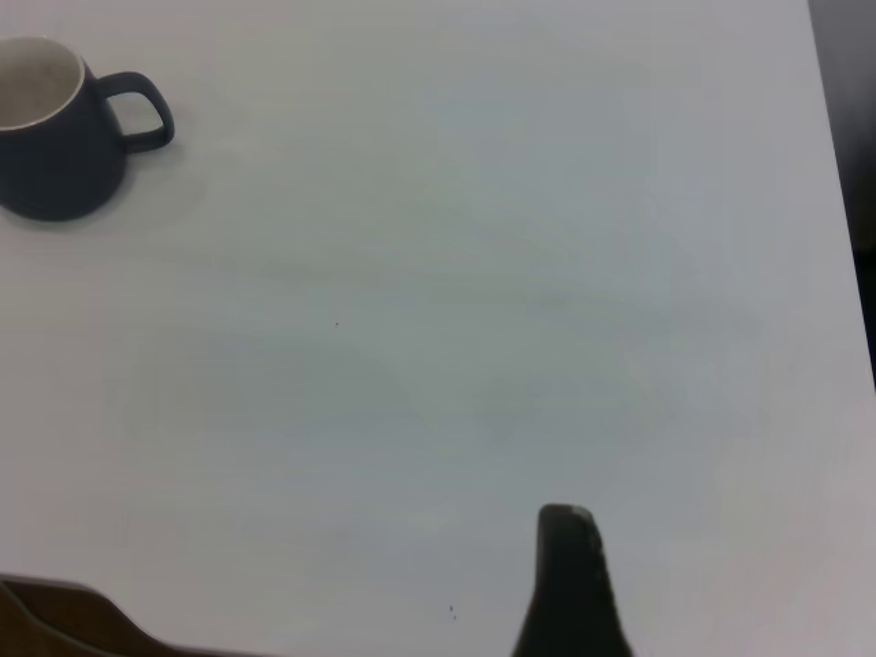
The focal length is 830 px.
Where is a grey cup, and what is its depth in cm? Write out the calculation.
Location: (48, 152)
Opposite edges: (87, 65), (87, 214)
Apparent span = 214 − 65 = 149 px
True span ≈ 9.8 cm
Depth = focal length × true span ÷ apparent span = 830 × 9.8 ÷ 149 = 54.6 cm
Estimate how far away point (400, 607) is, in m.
0.447
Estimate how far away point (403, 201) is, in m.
0.574
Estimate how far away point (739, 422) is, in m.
0.508
